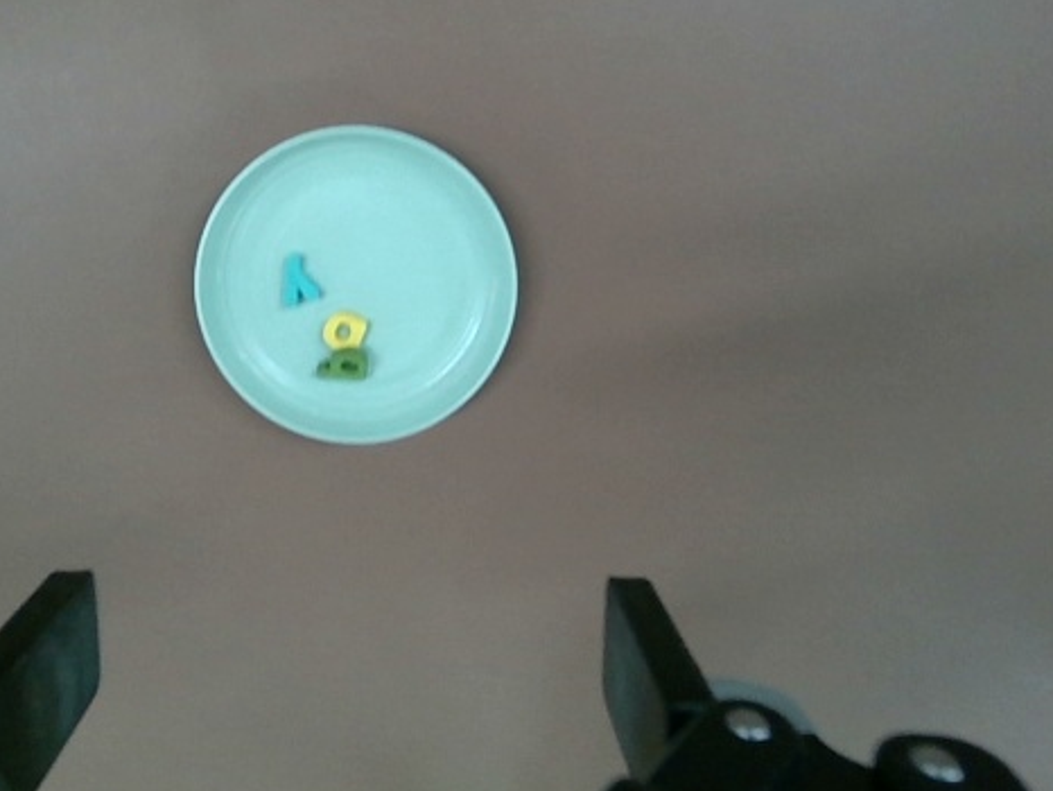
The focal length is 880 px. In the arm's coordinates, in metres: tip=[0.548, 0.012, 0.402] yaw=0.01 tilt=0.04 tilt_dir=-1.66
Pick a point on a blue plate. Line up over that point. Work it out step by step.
Blue plate: pixel (403, 240)
Spot straight below the gripper: (396, 277)
Offset right in the image ~ 0.005 m
Offset up in the image ~ 0.024 m
Image right, in the arm's axes = (cos(yaw), sin(yaw)) = (cos(0.01), sin(0.01)) = (1.000, 0.010)
Image up, in the arm's axes = (-sin(yaw), cos(yaw)) = (-0.010, 1.000)
Move = offset right * image right + offset up * image up = 0.005 * (1.000, 0.010) + 0.024 * (-0.010, 1.000) = (0.005, 0.024) m
Target = tip + move = (0.548, 0.012) + (0.005, 0.024) = (0.553, 0.036) m
Distance to move = sqrt(0.005**2 + 0.024**2) = 0.025 m
Lined up before the move (within 0.02 m)? 0.025 >= 0.02, so no
